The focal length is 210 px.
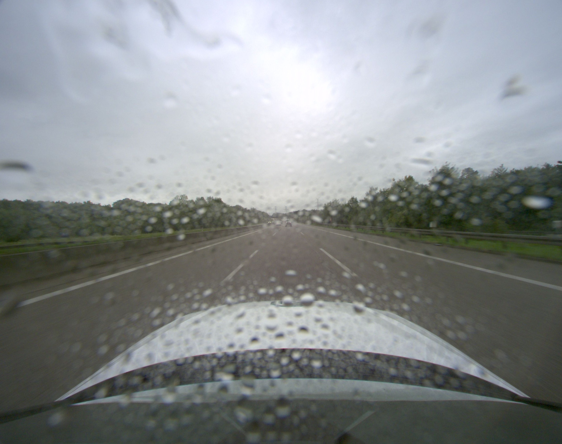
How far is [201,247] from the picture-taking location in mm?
13120

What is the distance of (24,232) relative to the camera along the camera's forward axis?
3884cm

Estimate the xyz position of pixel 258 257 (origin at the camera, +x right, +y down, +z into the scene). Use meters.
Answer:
(-1.11, 1.58, 9.05)

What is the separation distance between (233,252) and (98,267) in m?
5.30

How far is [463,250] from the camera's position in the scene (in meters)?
10.1

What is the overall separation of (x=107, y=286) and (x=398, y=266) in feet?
27.3

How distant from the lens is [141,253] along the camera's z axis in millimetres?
10495

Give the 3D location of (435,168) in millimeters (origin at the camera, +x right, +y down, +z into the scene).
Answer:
(16557, -5644, 23147)

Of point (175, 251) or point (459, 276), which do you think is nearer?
point (459, 276)

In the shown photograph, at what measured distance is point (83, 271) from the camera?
7.10 meters

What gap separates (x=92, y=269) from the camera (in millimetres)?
7790

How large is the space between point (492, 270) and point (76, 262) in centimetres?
1336

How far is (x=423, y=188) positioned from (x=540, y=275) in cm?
2023

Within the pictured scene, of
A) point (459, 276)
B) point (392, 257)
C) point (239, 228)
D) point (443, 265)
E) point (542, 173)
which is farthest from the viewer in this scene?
point (542, 173)

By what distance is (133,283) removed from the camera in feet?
17.8

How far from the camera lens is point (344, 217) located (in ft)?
174

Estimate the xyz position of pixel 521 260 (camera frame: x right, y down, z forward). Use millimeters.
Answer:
(8233, 1368, 7329)

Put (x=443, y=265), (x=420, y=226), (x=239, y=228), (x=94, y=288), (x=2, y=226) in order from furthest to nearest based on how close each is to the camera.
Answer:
(x=2, y=226) > (x=239, y=228) > (x=420, y=226) > (x=443, y=265) > (x=94, y=288)

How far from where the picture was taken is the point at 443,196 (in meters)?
21.0

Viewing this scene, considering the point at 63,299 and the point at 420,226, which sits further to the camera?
the point at 420,226

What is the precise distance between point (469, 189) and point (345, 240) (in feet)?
47.9

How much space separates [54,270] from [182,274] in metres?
4.24

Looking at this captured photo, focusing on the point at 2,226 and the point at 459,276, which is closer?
the point at 459,276
